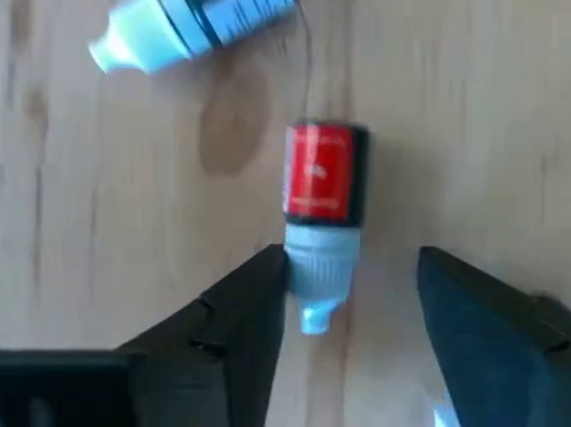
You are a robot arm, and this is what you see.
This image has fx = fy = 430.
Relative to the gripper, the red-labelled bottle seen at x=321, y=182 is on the left.
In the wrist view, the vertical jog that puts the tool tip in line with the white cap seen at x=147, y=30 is 2.2 in up.
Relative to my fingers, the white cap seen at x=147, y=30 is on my left.
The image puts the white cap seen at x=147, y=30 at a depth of 3.5 in.
